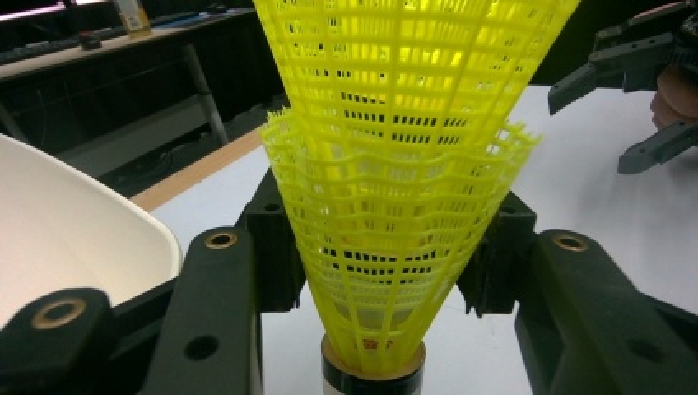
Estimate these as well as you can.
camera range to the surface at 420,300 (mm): 79
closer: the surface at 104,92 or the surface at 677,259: surface at 677,259
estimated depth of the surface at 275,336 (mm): 236
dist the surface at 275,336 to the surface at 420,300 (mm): 183
